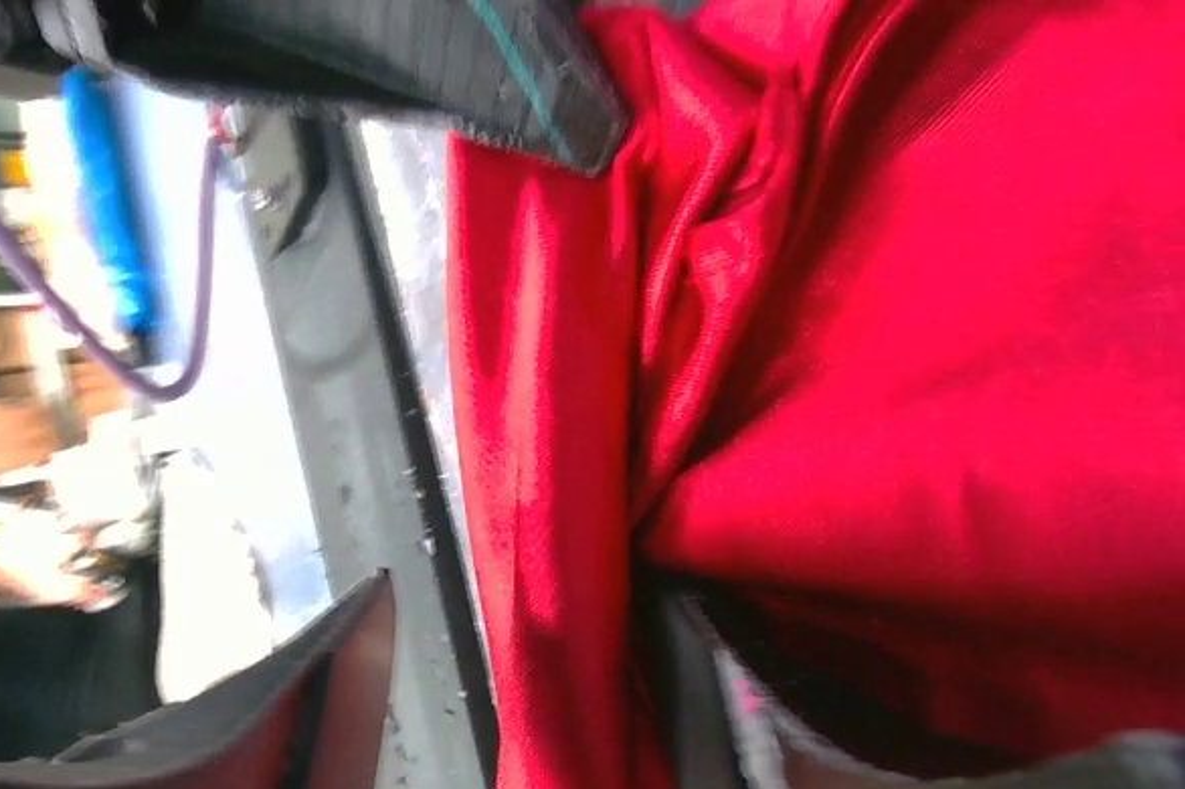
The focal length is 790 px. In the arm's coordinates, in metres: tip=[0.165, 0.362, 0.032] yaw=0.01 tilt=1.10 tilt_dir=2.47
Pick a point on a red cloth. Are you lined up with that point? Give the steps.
Red cloth: pixel (842, 359)
Going straight down, the gripper lands at: (524, 597)
Offset right in the image: about 0.046 m
Offset up in the image: about 0.047 m
Image right, in the arm's axes = (cos(yaw), sin(yaw)) = (cos(0.01), sin(0.01)) = (1.000, 0.010)
Image up, in the arm's axes = (-sin(yaw), cos(yaw)) = (-0.010, 1.000)
Move = offset right * image right + offset up * image up = 0.046 * (1.000, 0.010) + 0.047 * (-0.010, 1.000) = (0.046, 0.047) m
New position = tip + move = (0.165, 0.362) + (0.046, 0.047) = (0.211, 0.409) m
Distance to move = sqrt(0.046^2 + 0.047^2) = 0.066 m
Lined up (within 0.02 m)? 0.066 >= 0.02, so no
